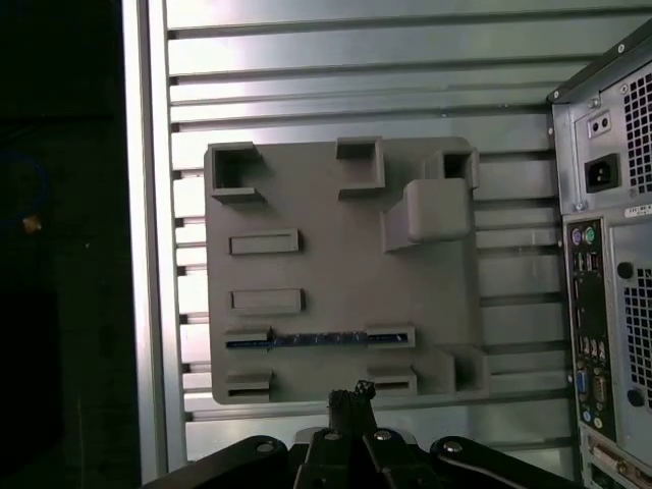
the grey tray at 336,256 depth estimate (mm) ... 323
camera depth of the computer case at 611,307 (mm) ... 270
camera distance the surface at 117,432 minus the surface at 335,94 (mm) ... 789
the surface at 634,278 distance to camera (mm) ... 251
the surface at 416,82 or the surface at 121,405 farther away ... surface at 121,405
Distance (the computer case at 611,307, the grey tray at 336,256) (mm) ... 195
depth at the surface at 258,114 (mm) ... 334
